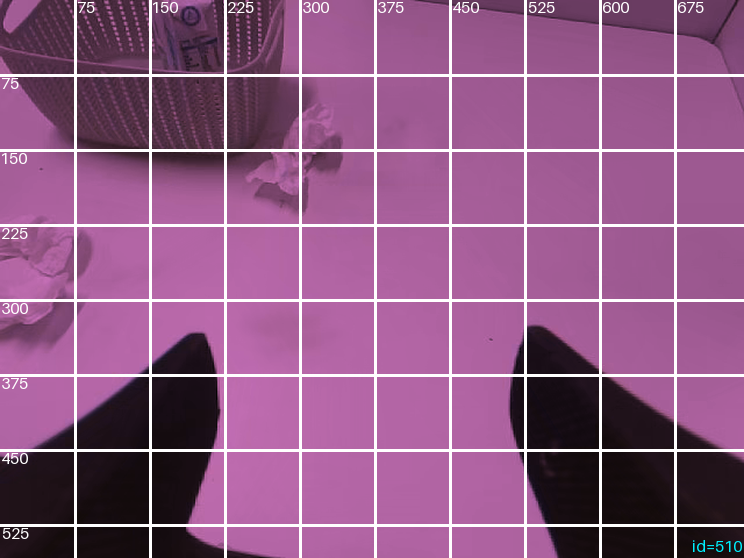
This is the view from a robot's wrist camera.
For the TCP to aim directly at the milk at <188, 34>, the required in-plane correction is 5.2 inches left and 1.8 inches up.
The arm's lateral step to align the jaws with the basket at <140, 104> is 6.3 inches left.
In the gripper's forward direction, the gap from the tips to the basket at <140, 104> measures 13.0 inches.
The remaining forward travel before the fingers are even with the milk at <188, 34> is 15.0 inches.
